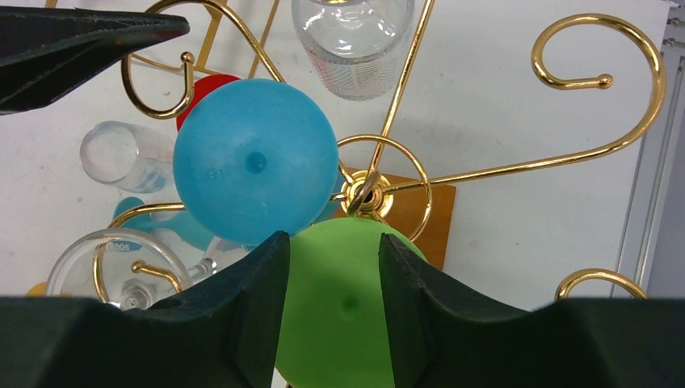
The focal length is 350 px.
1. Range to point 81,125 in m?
0.512 m
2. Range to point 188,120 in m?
0.158 m
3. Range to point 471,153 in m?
0.475 m
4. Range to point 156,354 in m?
0.046 m
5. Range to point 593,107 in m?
0.468 m
